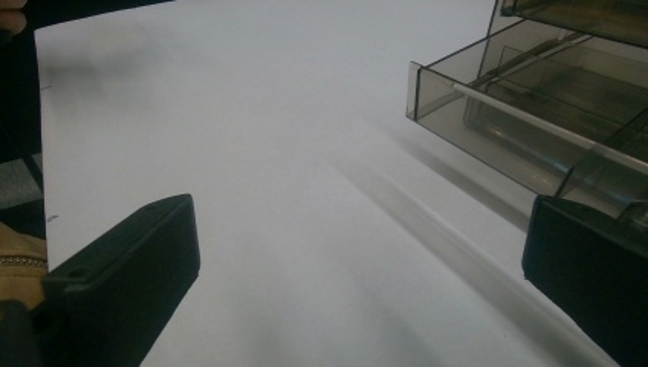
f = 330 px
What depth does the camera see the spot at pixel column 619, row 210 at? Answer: 10.6cm
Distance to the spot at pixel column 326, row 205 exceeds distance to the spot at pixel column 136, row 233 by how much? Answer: 11.1cm
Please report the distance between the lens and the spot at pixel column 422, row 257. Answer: 15.2cm
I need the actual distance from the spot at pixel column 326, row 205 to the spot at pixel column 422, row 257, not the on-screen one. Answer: 5.6cm
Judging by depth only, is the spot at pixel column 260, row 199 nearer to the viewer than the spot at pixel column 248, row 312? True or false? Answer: False
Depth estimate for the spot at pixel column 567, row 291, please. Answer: 7.5cm
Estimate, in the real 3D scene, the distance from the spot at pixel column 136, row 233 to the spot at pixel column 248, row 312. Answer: 8.3cm
